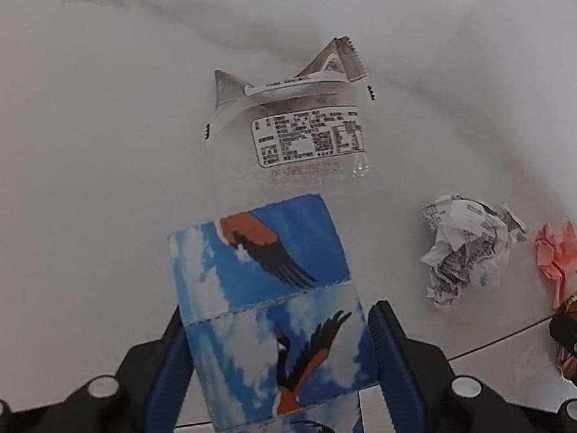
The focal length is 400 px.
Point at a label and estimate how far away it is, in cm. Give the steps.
Pixel: (320, 132)
Edge pixels: (303, 110), (312, 159)
Apparent span = sqrt((312 - 303)^2 + (159 - 110)^2) = 50 px
Real span ≈ 2.6 cm
Distance from the camera = focal length * real span / apparent span = 400 * 2.6 / 50 = 20.8 cm
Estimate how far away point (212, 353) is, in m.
0.099
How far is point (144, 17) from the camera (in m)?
0.252
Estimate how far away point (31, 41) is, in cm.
23.5
